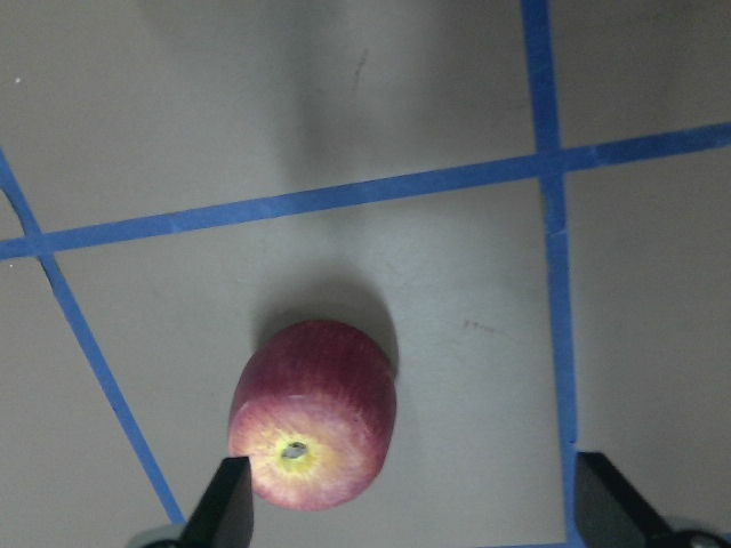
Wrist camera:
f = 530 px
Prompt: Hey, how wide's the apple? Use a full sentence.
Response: Width-wise, the apple comes in at 69 mm.

